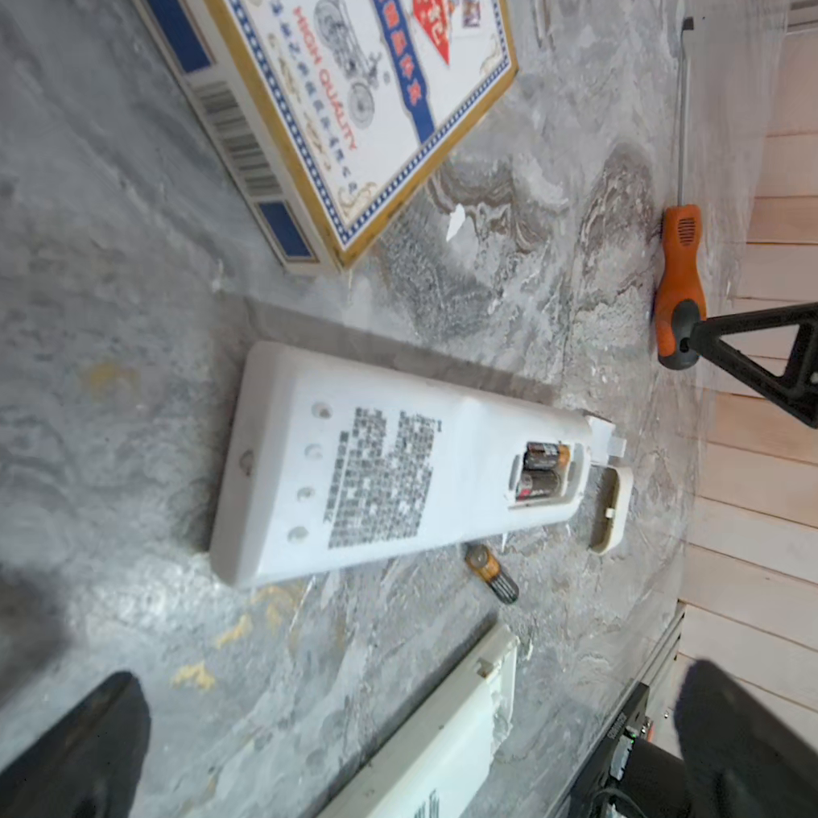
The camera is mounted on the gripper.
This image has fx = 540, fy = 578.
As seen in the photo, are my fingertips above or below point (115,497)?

In the photo, the fingertips are below point (115,497).

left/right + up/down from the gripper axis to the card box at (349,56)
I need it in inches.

Shift 0.4 inches left and 3.7 inches up.

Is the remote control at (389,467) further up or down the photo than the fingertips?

The remote control at (389,467) is further up in the photo.

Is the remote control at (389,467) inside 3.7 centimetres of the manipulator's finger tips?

no

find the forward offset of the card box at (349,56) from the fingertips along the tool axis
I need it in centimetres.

6.2 centimetres along the approach axis.

